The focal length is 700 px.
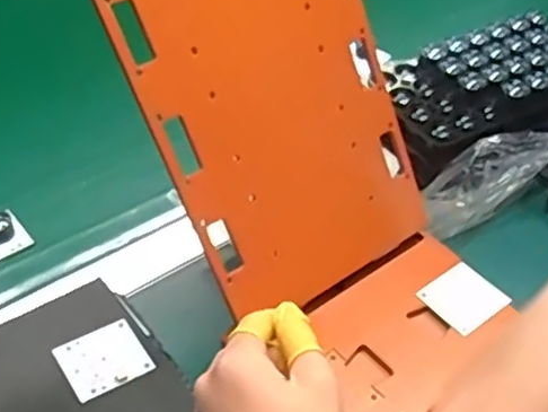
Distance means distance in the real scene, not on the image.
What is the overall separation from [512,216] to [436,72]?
0.413 ft

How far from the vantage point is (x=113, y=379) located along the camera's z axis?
0.41 m

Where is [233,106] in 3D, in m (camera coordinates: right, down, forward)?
(-0.021, -0.053, 0.404)

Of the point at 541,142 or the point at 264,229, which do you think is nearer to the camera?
the point at 264,229

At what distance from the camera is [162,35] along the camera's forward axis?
38.0 centimetres

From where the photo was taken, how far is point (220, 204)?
0.40m

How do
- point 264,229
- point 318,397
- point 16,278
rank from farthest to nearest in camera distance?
1. point 16,278
2. point 264,229
3. point 318,397

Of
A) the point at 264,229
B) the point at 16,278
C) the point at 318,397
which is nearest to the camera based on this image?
the point at 318,397

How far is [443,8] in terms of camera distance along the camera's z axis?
1716mm

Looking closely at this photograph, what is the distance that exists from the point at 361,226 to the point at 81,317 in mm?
187

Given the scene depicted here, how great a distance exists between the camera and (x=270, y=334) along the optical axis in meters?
0.36

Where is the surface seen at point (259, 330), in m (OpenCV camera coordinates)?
(-0.007, 0.066, 0.364)

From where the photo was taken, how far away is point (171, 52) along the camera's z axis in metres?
0.38

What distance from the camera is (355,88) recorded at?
0.45 meters

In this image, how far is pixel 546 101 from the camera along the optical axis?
0.55 meters

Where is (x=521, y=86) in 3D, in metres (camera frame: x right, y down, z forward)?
(0.185, -0.087, 0.528)

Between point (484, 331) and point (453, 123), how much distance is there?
0.17 meters

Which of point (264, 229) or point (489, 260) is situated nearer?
point (264, 229)

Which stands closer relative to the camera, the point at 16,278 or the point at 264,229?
the point at 264,229

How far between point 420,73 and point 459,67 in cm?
3.0

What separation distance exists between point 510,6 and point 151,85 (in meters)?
1.45

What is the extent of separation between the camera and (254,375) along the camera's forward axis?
0.33 metres

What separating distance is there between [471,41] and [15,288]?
399 millimetres
